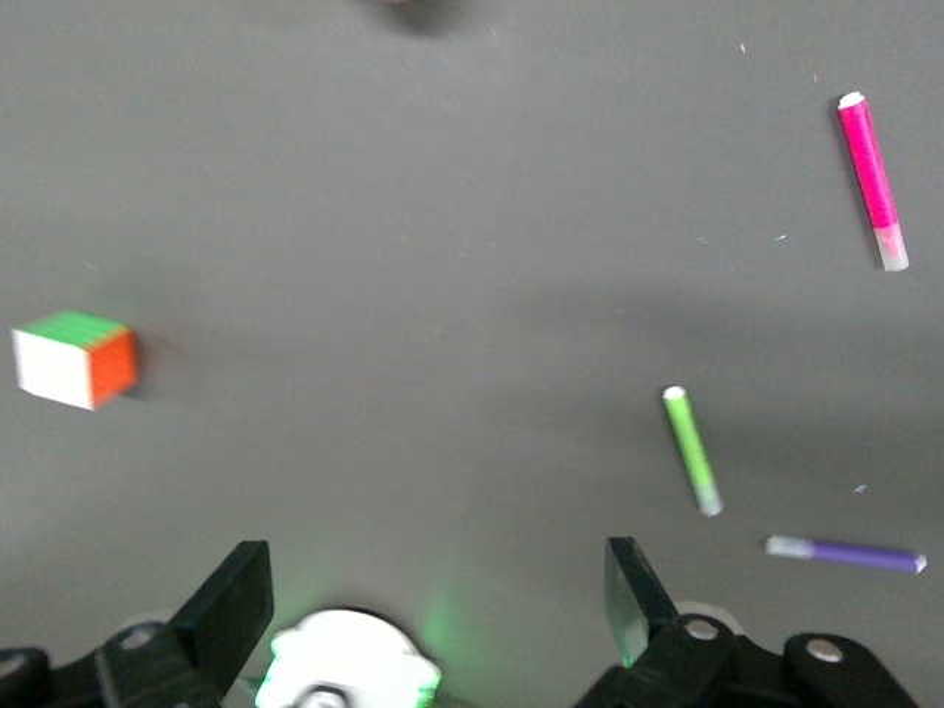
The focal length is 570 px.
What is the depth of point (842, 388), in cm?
46.8
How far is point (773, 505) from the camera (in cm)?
51.7
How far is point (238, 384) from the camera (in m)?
0.541
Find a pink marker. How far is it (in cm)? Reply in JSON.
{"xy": [853, 106], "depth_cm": 38.5}
